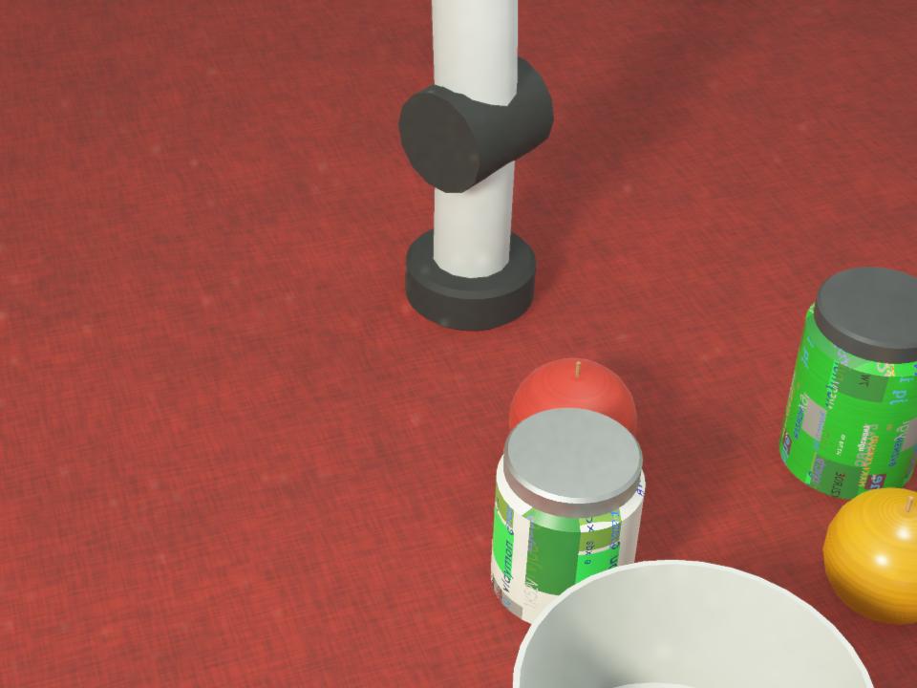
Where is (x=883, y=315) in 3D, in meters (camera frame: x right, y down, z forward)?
(0.247, -0.016, 0.884)

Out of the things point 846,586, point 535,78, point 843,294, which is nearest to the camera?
point 846,586

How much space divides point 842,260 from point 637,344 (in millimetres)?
195

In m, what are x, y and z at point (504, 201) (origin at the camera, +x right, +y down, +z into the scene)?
(0.031, -0.096, 1.024)

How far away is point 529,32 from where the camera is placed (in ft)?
4.625

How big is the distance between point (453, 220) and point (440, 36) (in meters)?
0.133

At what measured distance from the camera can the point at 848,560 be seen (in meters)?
0.836

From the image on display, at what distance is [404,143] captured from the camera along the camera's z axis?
100.6 cm

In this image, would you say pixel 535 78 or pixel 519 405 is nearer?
pixel 519 405

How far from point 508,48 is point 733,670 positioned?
40.5 cm

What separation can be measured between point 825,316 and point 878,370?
0.140ft

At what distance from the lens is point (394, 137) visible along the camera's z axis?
1261 mm

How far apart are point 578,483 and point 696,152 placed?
1.736 feet

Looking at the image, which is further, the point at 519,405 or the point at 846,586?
the point at 519,405

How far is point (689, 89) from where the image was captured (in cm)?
133.6

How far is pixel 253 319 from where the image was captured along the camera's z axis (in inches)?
42.00

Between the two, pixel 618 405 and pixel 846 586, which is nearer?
pixel 846 586

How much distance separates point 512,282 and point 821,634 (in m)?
0.383

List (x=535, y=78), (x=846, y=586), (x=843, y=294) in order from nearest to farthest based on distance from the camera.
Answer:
(x=846, y=586) → (x=843, y=294) → (x=535, y=78)

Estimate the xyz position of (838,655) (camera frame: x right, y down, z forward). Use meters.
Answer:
(0.184, 0.151, 0.738)

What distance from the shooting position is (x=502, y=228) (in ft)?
3.407

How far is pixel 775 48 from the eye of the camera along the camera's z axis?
140.0cm

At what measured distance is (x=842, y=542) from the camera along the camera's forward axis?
842 millimetres
